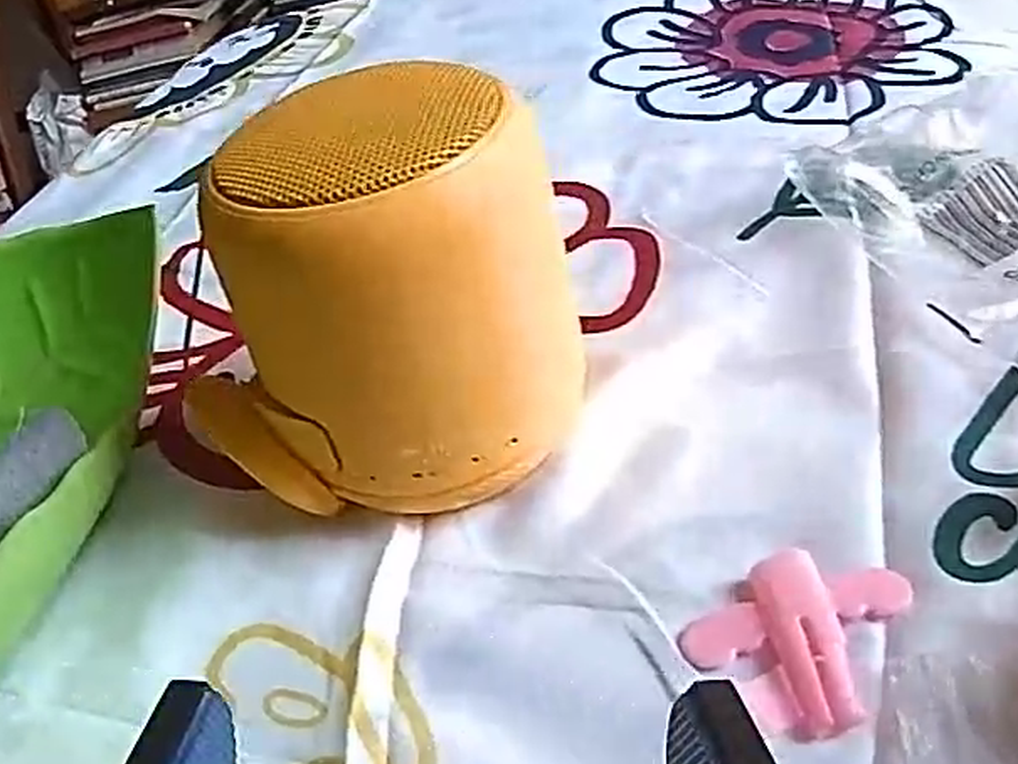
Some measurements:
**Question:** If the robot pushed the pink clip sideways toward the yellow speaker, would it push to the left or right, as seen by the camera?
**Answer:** left

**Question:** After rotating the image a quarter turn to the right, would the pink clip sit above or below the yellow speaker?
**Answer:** below

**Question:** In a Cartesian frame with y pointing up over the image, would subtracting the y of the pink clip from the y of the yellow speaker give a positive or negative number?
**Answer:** positive

